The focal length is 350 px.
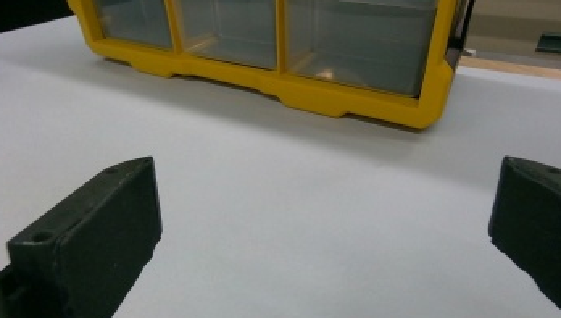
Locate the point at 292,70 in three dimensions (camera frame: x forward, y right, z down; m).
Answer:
(0.299, 0.011, -0.076)

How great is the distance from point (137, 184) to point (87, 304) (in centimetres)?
2.6

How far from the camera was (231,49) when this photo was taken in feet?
1.07

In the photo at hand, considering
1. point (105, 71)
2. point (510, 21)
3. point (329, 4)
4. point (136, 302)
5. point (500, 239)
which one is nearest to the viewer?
point (500, 239)

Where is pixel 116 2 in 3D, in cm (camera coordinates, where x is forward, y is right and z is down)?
(36.7, -17.1, -16.5)

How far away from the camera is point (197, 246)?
0.607ft

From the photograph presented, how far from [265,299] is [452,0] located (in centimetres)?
19.9

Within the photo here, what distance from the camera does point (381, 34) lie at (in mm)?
247

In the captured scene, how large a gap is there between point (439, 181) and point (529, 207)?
14.3cm

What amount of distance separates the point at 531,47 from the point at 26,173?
4.779 feet

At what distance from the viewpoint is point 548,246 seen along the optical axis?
7.8cm

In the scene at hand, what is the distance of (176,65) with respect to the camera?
352 millimetres

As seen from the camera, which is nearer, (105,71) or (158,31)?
(158,31)

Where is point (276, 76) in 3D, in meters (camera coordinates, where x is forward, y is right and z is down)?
(0.302, -0.003, -0.071)

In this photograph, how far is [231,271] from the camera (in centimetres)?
17.1

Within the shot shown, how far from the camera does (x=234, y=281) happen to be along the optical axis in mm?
167

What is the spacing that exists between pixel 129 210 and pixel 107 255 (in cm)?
1.1

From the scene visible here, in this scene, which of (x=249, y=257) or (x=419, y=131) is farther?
(x=419, y=131)

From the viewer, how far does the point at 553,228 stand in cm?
7.6

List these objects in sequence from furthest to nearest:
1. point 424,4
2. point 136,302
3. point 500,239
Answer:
point 424,4 > point 136,302 > point 500,239

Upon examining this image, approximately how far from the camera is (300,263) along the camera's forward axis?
0.569ft

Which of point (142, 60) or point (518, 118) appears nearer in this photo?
point (518, 118)

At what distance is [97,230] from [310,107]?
0.795 feet
